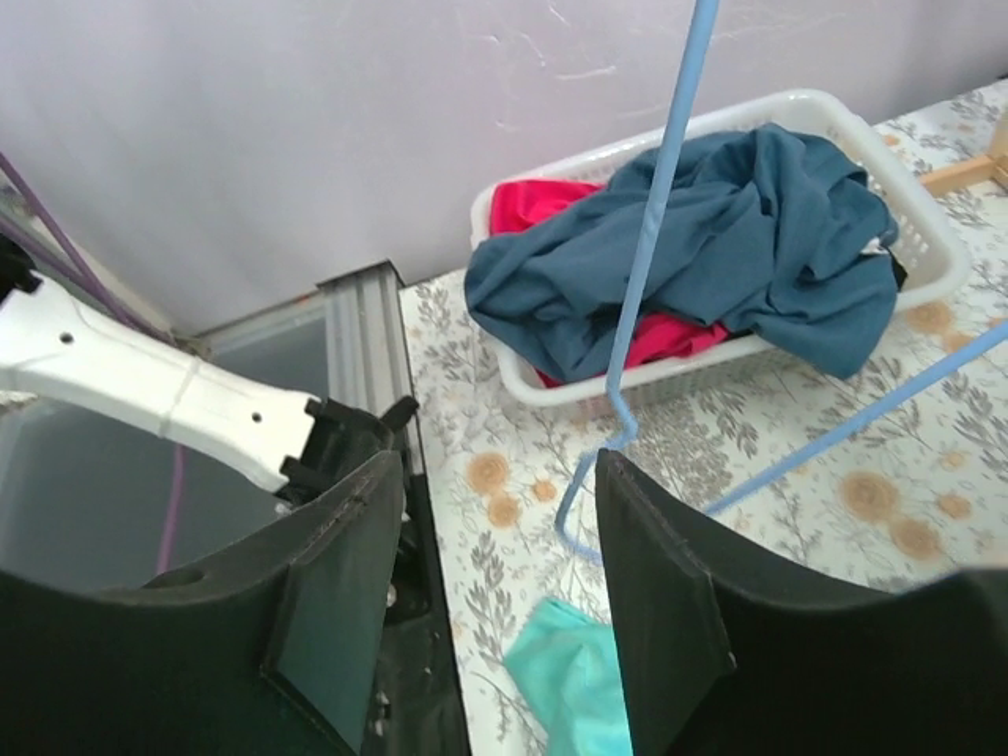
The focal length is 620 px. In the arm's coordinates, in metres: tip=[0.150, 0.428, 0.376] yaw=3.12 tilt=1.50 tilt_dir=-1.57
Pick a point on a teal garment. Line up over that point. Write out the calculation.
Teal garment: pixel (561, 662)
Where the gripper would land: (632, 702)
Gap right in the picture ~ -0.042 m
Gap up in the picture ~ 0.021 m
Picture right, in the arm's axes = (cos(yaw), sin(yaw)) = (cos(3.12), sin(3.12)) = (-1.000, 0.022)
Picture up, in the arm's axes = (-sin(yaw), cos(yaw)) = (-0.022, -1.000)
Move = gap right * picture right + gap up * picture up = -0.042 * (-1.000, 0.022) + 0.021 * (-0.022, -1.000) = (0.042, -0.022) m
Goal = tip + move = (0.150, 0.428) + (0.042, -0.022) = (0.192, 0.406) m
Length of the move = sqrt(0.042**2 + (-0.022)**2) = 0.047 m
Lined up before the move (within 0.02 m)? 0.047 >= 0.02, so no
